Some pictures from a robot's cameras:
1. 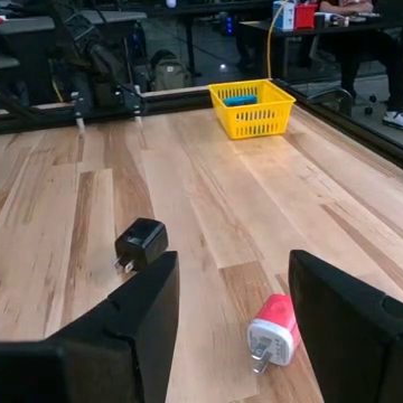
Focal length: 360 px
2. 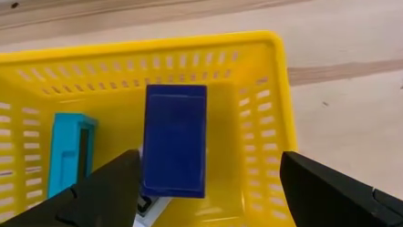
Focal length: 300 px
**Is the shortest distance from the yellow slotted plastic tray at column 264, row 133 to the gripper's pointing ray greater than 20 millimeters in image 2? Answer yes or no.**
Yes.

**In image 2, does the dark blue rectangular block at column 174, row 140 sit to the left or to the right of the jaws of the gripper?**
Left.

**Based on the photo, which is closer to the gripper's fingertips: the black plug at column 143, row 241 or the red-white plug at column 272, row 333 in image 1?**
The red-white plug.

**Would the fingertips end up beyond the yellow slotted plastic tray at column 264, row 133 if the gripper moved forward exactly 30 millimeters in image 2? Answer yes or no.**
No.

